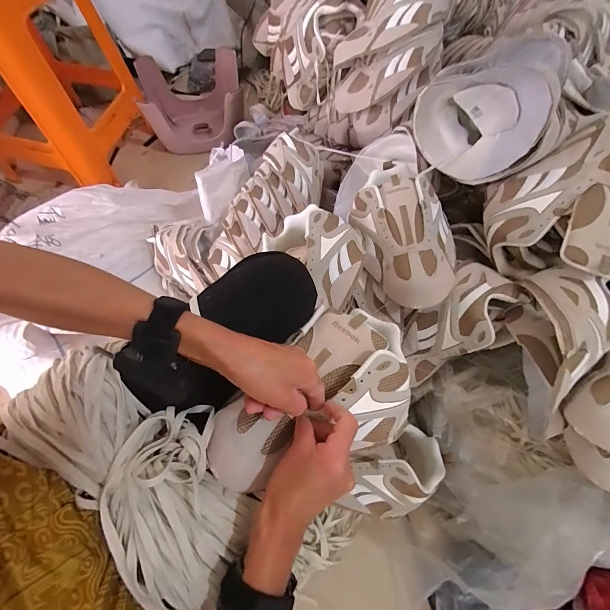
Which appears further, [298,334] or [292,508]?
[298,334]

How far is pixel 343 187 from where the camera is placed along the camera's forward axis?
72.2 centimetres

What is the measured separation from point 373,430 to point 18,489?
1.078ft

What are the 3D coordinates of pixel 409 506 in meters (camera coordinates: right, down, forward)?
(0.172, 0.333, 0.544)

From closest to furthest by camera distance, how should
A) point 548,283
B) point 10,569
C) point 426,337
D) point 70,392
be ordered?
point 10,569 → point 70,392 → point 548,283 → point 426,337

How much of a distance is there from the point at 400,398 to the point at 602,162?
42.2 centimetres

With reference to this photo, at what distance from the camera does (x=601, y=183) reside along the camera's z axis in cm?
45.2

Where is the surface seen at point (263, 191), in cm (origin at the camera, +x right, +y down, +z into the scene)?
(-8.7, -23.4, 66.4)

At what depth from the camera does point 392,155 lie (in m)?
0.729

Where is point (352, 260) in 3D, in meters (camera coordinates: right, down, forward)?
(0.072, -0.070, 0.509)

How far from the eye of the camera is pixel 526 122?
44.9 centimetres

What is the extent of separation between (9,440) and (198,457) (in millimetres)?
177

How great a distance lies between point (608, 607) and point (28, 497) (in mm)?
709

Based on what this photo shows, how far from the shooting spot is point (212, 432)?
32.3 cm

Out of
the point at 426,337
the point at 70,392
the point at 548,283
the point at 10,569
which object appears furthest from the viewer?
the point at 426,337

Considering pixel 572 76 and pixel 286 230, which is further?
pixel 572 76

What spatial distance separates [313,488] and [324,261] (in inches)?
12.10

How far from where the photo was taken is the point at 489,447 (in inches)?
22.90

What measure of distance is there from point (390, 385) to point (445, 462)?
0.316 m

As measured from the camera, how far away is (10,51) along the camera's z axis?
2.082 ft

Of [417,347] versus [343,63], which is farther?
[343,63]

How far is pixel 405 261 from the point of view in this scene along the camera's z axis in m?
0.506

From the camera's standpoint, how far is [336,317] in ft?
1.248
